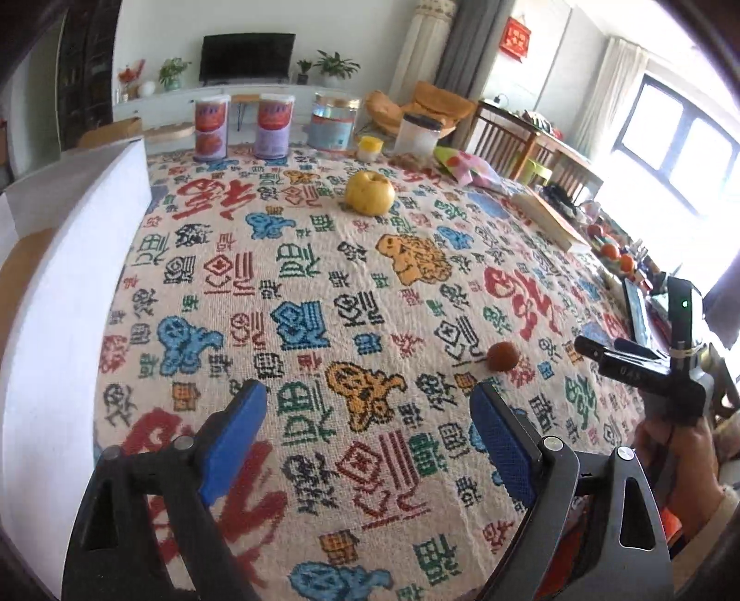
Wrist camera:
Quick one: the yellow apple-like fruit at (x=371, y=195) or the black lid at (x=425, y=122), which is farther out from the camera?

The black lid.

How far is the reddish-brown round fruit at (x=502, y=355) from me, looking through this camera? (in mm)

235 mm.

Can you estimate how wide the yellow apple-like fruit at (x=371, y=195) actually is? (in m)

0.066 m.

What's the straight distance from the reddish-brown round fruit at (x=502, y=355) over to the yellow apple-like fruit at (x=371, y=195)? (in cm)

24.5 cm.

